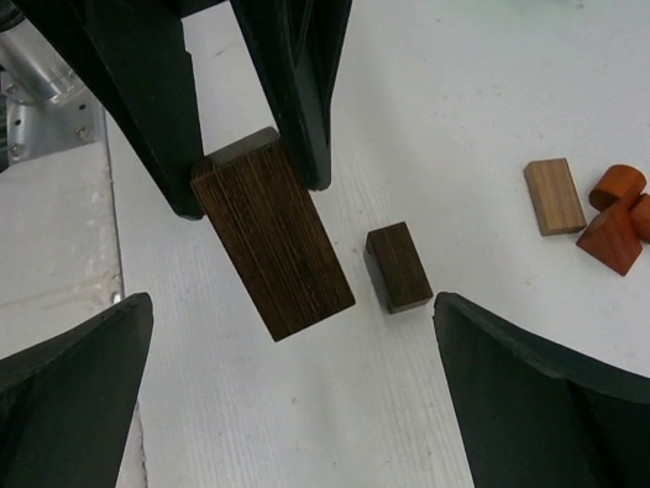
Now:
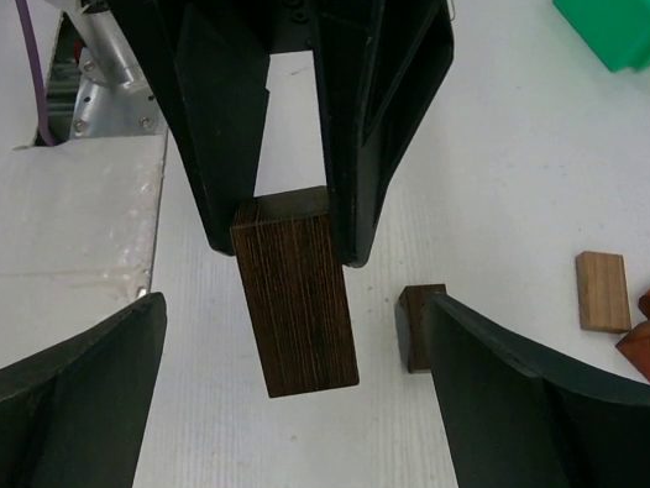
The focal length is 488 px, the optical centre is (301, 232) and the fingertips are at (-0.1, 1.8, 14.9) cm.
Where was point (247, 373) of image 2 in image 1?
[236, 351]
